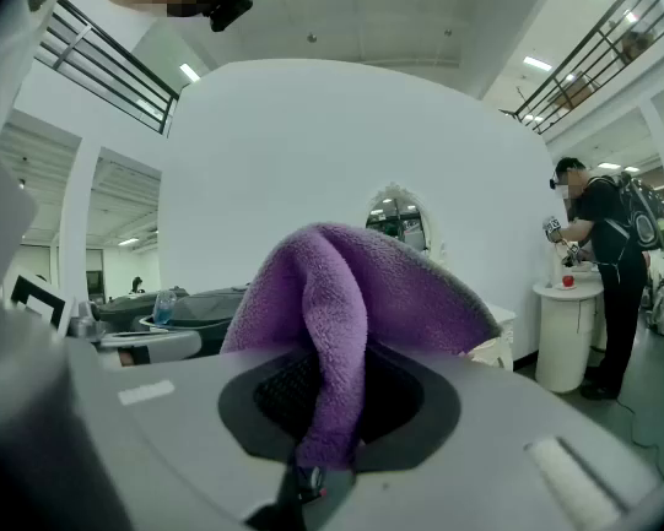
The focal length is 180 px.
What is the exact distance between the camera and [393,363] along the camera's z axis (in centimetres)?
7.3

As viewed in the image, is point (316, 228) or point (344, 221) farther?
point (344, 221)

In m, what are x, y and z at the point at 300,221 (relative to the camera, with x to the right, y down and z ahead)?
(-0.222, -0.301, 1.246)

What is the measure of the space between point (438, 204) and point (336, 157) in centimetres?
80.1

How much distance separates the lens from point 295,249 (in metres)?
0.097

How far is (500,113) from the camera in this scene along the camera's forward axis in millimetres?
1011

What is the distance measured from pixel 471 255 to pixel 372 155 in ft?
3.313

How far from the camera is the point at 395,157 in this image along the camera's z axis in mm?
1149

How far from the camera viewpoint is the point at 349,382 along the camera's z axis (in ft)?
0.273

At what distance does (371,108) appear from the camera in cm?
116.6

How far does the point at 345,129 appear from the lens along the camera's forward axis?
1.193 meters

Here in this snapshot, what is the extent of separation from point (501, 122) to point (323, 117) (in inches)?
65.96

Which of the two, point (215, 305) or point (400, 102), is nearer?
point (215, 305)

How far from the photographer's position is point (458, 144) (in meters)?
1.083

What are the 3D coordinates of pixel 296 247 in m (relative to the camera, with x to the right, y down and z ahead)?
(-0.019, -0.010, 0.097)

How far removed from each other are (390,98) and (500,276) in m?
1.673

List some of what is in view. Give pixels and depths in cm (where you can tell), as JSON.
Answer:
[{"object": "mirror", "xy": [398, 218]}, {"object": "cloth", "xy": [346, 304], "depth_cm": 8.8}]
